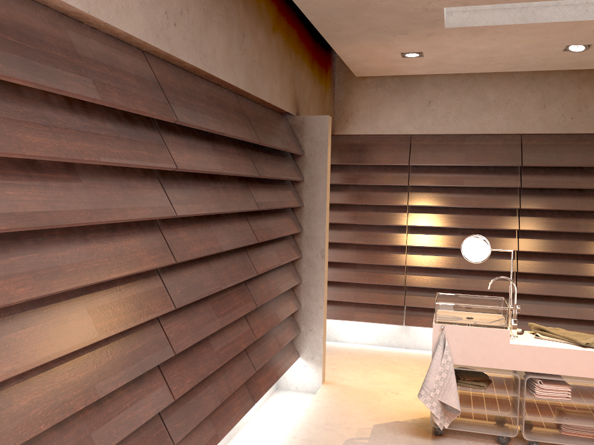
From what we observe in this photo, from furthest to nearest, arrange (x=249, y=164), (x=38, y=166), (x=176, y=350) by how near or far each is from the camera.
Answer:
(x=249, y=164)
(x=176, y=350)
(x=38, y=166)

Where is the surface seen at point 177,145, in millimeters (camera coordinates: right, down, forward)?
(-501, -322, 2341)

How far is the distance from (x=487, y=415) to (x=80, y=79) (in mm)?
3039

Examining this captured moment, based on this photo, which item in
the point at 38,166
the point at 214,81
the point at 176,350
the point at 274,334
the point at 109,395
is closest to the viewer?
the point at 38,166

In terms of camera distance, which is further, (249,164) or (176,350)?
(249,164)

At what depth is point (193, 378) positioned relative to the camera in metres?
2.48

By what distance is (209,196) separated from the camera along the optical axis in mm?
2633

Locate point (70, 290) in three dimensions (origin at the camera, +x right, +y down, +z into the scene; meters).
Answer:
(-0.67, 0.20, 1.66)

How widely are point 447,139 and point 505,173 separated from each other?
61 cm

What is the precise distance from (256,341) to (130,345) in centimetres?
145

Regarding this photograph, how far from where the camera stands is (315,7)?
3.20m

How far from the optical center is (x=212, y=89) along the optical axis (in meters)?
2.84

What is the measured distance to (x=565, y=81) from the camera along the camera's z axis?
484 centimetres

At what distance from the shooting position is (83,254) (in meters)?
1.76

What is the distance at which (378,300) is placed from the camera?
5.32 meters

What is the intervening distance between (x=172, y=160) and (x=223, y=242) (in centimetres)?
65

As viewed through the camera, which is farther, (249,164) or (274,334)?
(274,334)

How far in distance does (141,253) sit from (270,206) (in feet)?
4.68

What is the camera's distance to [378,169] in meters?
5.33

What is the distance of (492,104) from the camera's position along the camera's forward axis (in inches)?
197

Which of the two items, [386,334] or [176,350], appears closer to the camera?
[176,350]

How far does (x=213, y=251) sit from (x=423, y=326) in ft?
10.3

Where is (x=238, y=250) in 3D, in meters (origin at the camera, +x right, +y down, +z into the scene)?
(-0.33, 0.16, 3.13)
